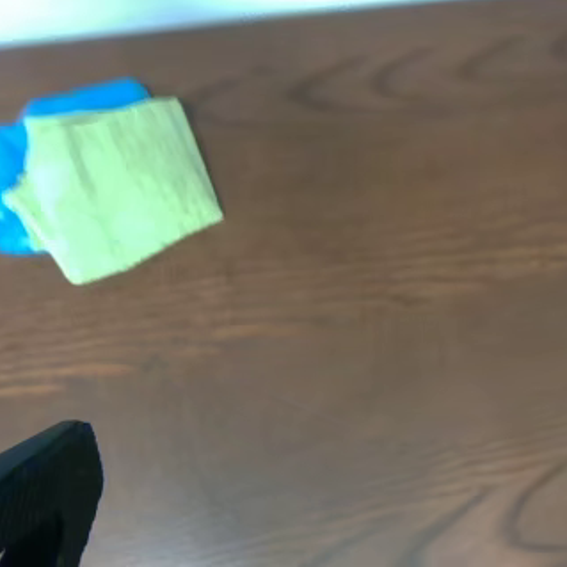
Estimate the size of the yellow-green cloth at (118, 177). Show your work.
Physical size ≈ 15.5 cm
Edge pixels: (20, 215), (196, 148)
Size in the image = √((196 − 20)² + (215 − 148)²) = 188 px
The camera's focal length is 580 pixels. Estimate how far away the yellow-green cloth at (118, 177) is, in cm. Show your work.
Distance from the camera = focal length × physical size ÷ size in the image = 580 × 15.5 ÷ 188 = 47.8 cm
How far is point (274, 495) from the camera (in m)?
0.495
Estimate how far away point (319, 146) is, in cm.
61.0
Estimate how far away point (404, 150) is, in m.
0.625
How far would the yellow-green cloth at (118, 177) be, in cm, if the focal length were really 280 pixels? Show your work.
Distance from the camera = focal length × physical size ÷ size in the image = 280 × 15.5 ÷ 188 = 23.1 cm
